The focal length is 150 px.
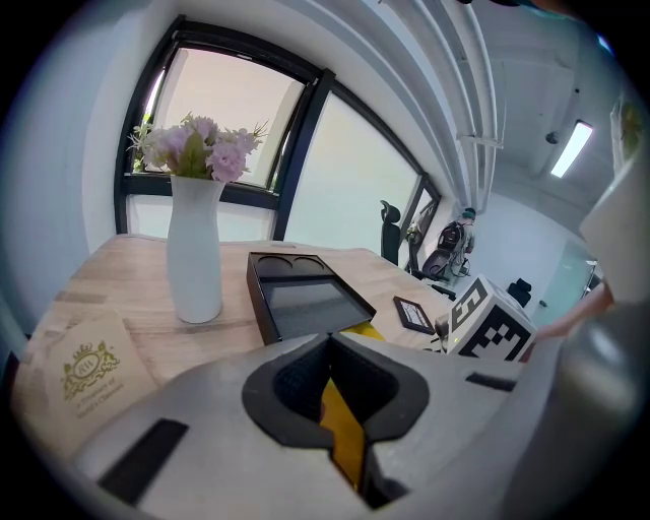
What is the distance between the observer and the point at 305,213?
1079 millimetres

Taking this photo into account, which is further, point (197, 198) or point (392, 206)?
point (392, 206)

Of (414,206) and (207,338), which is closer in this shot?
(207,338)

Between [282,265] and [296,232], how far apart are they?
791 millimetres

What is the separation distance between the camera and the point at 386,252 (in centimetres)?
111.4

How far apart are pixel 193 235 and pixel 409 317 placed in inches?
21.92

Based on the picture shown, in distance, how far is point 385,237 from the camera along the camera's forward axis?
3.614 ft

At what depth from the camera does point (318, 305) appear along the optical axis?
0.946 ft

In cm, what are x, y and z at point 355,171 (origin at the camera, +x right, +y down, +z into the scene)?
(23.9, -73.1, 115.2)

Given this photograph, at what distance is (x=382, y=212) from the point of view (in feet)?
3.93

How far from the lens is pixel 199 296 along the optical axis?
7.98 inches

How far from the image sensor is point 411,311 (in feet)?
1.53

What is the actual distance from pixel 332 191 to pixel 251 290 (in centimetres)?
102.4

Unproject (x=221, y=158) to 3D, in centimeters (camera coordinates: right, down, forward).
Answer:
(-10.6, -10.2, 12.1)

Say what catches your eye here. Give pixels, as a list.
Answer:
- container (345, 436)

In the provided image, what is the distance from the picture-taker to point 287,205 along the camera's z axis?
892 millimetres

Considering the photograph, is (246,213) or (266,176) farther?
(266,176)

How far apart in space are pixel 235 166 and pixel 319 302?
25.9 centimetres
